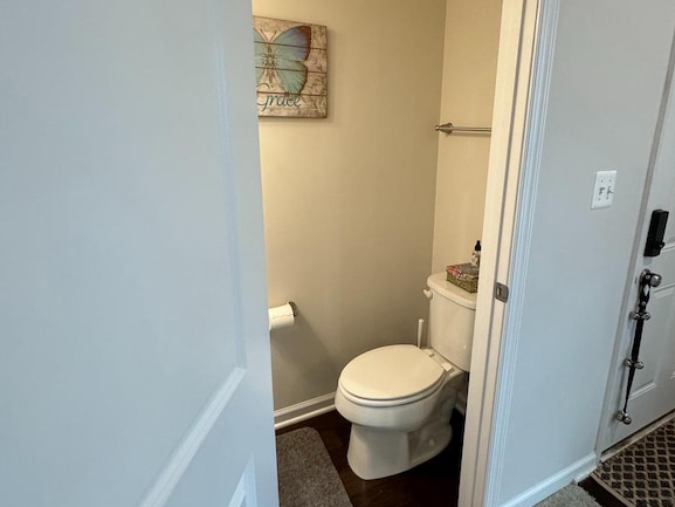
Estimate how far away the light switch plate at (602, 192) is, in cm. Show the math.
Endpoints: (606, 170), (600, 209)
Real size: about 12.3 cm
Size in pixels = sqrt((606 - 600)^2 + (209 - 170)^2) = 39 px
Focal length: about 390 px
Depth = focal length * real size / size in pixels = 390 * 12.3 / 39 = 123.0 cm
